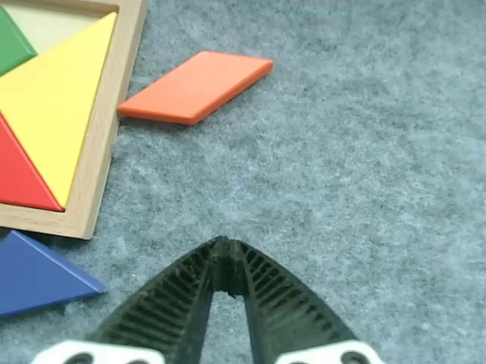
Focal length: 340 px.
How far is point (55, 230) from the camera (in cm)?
14.3
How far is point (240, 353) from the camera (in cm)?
14.4
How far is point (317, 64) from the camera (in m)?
0.173
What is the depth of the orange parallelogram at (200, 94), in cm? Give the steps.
True size ≈ 2.7 cm
Opposite edges: (180, 65), (212, 112)
Apparent size = √((212 - 180)² + (112 - 65)²) = 57 px
Depth = focal length · true size / apparent size = 340 · 2.7 / 57 = 16.1 cm
